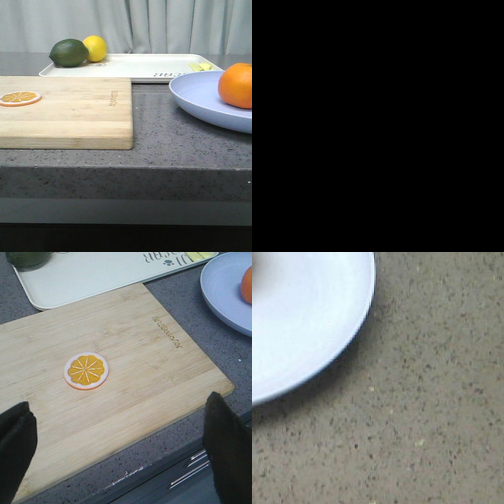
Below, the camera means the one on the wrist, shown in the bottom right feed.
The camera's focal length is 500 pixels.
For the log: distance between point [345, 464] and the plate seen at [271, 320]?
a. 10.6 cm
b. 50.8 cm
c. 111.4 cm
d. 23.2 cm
a. 10.6 cm

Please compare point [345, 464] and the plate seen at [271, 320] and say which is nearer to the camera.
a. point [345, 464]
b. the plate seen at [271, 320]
a. point [345, 464]

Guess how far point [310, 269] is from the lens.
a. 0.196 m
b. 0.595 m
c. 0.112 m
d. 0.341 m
d. 0.341 m

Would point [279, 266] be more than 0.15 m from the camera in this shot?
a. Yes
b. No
a. Yes

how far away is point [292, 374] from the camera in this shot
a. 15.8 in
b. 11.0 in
b. 11.0 in

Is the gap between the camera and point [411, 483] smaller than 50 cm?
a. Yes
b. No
a. Yes

